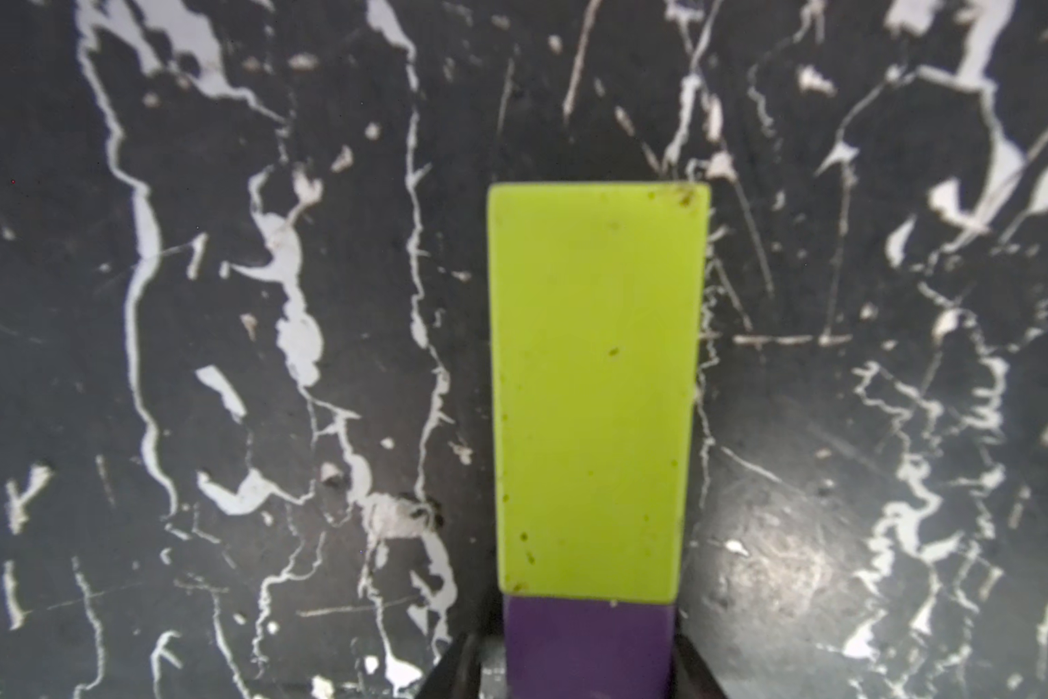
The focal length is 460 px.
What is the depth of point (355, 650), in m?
0.10
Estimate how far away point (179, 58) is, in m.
0.07
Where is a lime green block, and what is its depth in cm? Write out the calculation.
Location: (597, 249)
Edge pixels: (493, 383), (693, 394)
Apparent size = sqrt((693 - 493)**2 + (394 - 383)**2) = 200 px
Actual size ~ 2.9 cm
Depth = focal length * actual size / apparent size = 460 * 2.9 / 200 = 6.7 cm
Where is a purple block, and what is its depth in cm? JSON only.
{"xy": [588, 649], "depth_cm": 8.0}
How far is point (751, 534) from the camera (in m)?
0.09
